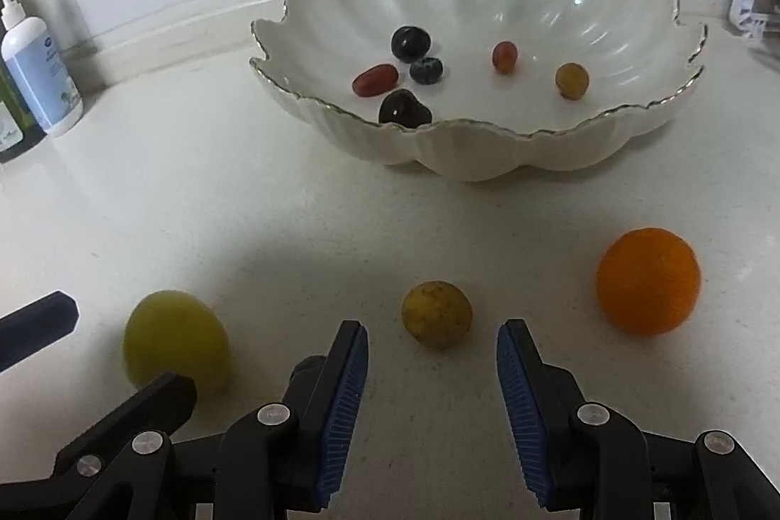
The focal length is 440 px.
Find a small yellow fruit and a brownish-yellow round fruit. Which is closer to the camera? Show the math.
Small yellow fruit: at (176, 333), depth ≈ 13.7 cm
Brownish-yellow round fruit: at (435, 310), depth ≈ 16.0 cm
Compare the depths: 13.7 < 16.0
Closer to the camera: small yellow fruit
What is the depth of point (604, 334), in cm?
16.9
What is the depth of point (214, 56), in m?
0.39
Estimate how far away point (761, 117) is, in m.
0.26
